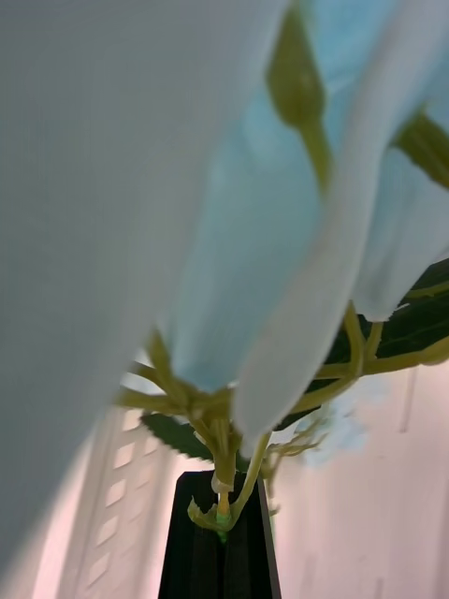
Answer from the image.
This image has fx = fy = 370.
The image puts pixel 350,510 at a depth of 10.9 inches.
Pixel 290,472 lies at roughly 11.4 inches from the camera.
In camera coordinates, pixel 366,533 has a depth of 10.7 inches.
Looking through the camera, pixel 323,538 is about 10.9 inches away.
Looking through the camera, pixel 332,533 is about 10.9 inches away.
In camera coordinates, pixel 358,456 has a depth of 11.1 inches.
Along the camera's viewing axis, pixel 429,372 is 11.0 inches out.
